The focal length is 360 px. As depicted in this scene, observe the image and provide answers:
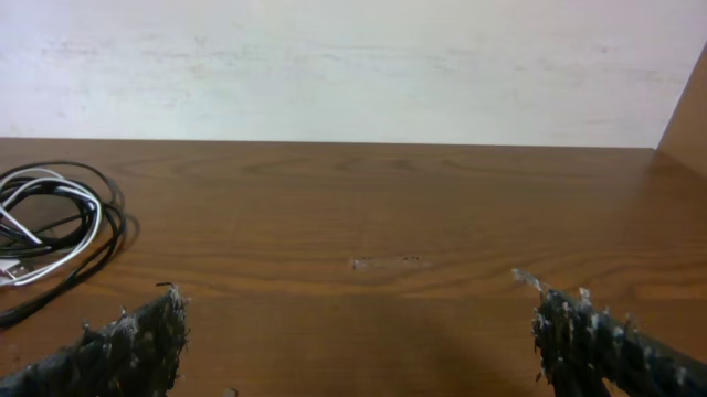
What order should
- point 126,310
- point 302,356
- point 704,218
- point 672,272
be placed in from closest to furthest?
1. point 302,356
2. point 126,310
3. point 672,272
4. point 704,218

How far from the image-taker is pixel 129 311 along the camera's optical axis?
0.988 ft

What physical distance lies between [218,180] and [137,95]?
0.228m

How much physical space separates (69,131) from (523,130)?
77.8 centimetres

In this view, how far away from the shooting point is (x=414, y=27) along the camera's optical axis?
1.736ft

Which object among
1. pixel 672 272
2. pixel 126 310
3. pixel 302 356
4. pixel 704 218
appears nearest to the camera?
pixel 302 356

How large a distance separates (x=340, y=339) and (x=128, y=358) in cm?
22.6

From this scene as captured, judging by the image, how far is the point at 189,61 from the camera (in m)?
0.549

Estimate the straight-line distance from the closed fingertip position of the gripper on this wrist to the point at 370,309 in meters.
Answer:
0.226

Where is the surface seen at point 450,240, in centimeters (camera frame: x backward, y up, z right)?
(-39.6, -4.9, 11.0)

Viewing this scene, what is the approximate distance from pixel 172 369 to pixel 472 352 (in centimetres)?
24.4

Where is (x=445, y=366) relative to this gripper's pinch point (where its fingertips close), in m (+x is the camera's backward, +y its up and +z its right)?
(-0.172, -0.092, 0.072)

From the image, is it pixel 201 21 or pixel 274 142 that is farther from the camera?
pixel 274 142

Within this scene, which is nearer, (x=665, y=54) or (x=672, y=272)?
(x=672, y=272)

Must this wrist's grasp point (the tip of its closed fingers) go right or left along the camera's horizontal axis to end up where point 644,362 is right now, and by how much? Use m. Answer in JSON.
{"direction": "right", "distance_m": 0.052}

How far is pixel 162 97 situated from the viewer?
1.896 feet

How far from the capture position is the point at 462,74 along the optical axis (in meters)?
0.566

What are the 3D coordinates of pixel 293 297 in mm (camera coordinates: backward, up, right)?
(-321, -90, -51)

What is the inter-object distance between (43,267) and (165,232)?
10.9 cm

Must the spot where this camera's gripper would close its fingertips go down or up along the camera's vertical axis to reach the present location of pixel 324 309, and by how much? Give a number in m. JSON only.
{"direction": "down", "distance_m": 0.063}

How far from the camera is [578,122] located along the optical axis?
1.996 ft

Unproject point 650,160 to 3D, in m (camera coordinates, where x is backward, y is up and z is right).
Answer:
(-0.592, 0.060, 0.501)

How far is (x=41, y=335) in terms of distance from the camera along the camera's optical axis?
27.9 centimetres

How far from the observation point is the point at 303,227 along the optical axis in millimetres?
409

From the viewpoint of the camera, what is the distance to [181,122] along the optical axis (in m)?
0.600

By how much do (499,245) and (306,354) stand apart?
0.784 ft
